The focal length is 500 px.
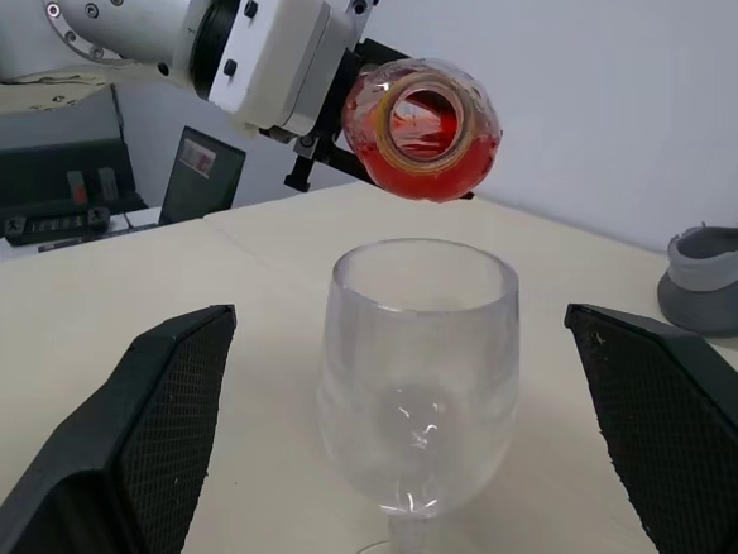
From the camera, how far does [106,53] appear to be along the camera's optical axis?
205 millimetres

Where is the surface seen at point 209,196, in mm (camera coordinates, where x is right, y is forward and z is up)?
(-307, 939, 153)

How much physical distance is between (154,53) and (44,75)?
0.178 ft

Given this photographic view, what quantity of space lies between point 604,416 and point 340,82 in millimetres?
158

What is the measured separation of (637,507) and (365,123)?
0.14 m

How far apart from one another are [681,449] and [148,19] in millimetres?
220

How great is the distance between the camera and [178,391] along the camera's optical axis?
7.2 cm

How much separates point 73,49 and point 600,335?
0.23m

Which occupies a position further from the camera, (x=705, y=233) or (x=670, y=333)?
(x=705, y=233)

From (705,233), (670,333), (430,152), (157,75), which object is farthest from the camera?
(705,233)

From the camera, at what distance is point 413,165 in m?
0.17

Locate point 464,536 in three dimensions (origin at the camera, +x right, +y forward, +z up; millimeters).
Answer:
(51, 266, -139)

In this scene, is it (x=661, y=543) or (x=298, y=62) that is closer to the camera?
(x=661, y=543)

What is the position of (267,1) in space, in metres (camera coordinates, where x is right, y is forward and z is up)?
(-0.032, 0.154, 0.087)

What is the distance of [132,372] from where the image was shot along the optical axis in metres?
0.07

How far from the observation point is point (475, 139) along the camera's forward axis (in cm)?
16.4

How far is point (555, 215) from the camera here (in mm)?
740

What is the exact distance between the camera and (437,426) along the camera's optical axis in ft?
0.49

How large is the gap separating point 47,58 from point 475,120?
18.1 cm

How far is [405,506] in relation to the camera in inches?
6.29

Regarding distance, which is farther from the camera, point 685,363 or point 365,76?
point 365,76

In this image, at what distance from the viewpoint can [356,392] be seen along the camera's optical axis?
152 mm

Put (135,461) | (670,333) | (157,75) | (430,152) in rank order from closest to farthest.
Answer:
(135,461) < (670,333) < (430,152) < (157,75)
